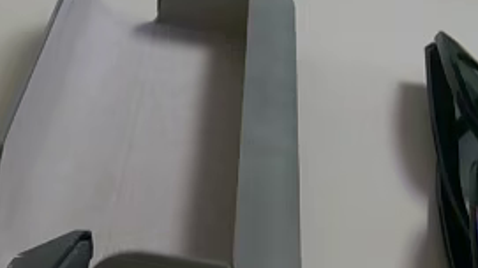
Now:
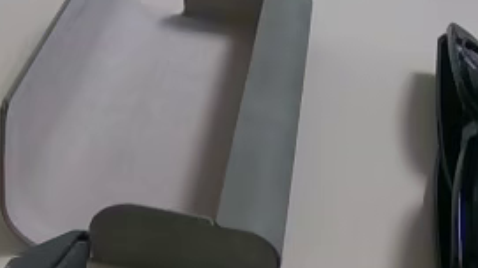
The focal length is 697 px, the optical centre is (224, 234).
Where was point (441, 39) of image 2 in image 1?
[429, 49]
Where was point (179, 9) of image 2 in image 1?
[152, 16]
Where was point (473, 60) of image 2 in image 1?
[467, 72]
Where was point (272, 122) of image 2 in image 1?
[276, 149]
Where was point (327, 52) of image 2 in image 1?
[309, 61]
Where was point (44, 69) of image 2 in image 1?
[31, 100]
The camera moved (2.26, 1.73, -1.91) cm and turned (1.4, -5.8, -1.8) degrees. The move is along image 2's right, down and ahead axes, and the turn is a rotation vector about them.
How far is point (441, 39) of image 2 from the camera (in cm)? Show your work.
Match in image 1: (429, 49)
Lens distortion: small
Corrected for the turn = (429, 49) rotated by (-1.4, 5.8, 1.8) degrees = (512, 69)
Disparity in x = 512 − 441 = 71 px
Pixels from centre = 512 − 224 = 288 px
Depth = (focal length × move right − pixels from centre × move ahead) ÷ disparity = (697 × 2.26 − 288 × (-1.91)) ÷ 71 = (1575.22 − (-550.08)) ÷ 71 = 2125.3 ÷ 71 = 29.9 cm
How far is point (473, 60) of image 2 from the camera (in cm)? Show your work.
Match in image 1: (467, 72)
Lens distortion: small
Corrected for the turn = (467, 72) rotated by (-1.4, 5.8, 1.8) degrees = (553, 93)
Disparity in x = 553 − 473 = 80 px
Pixels from centre = 553 − 224 = 329 px
Depth = (focal length × move right − pixels from centre × move ahead) ÷ disparity = (697 × 2.26 − 329 × (-1.91)) ÷ 80 = (1575.22 − (-628.39)) ÷ 80 = 2203.61 ÷ 80 = 27.5 cm
